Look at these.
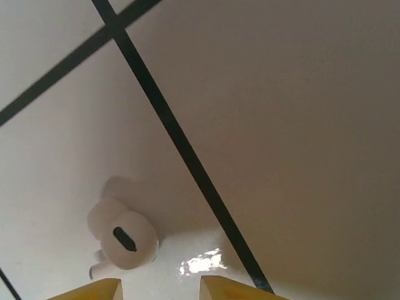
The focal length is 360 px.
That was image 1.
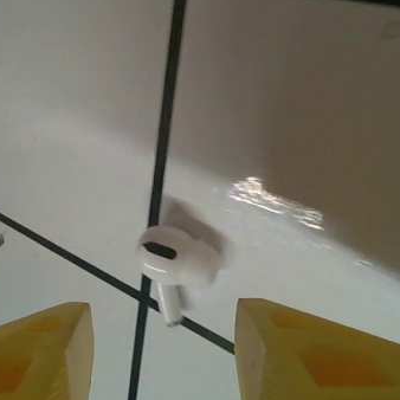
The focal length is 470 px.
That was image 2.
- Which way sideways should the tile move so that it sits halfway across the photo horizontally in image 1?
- Left.
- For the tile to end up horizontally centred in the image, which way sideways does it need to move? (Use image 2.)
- Right.
